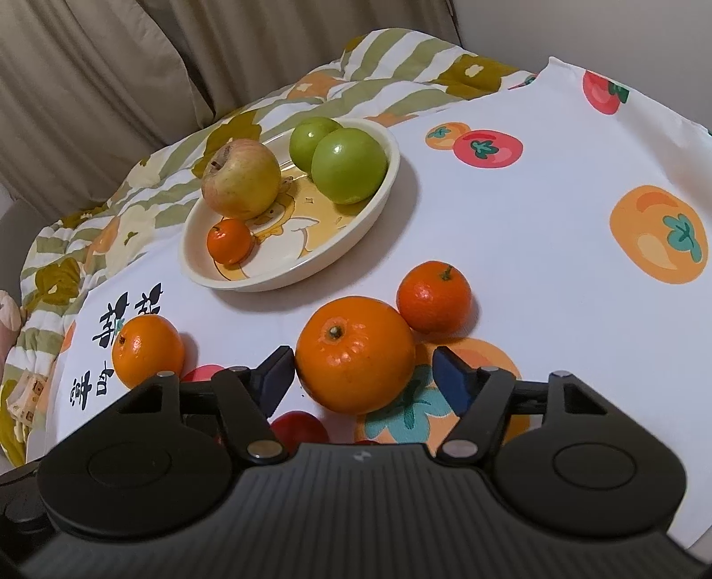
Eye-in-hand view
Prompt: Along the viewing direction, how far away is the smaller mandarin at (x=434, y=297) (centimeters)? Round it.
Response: 16 centimeters

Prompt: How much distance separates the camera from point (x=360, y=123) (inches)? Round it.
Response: 11 inches

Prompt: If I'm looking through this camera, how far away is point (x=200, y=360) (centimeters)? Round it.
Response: 22 centimeters

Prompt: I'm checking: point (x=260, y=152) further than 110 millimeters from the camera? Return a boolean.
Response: true

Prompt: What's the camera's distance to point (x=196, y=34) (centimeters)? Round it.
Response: 85 centimeters

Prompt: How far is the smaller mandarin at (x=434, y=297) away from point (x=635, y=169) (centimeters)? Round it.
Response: 21 centimeters

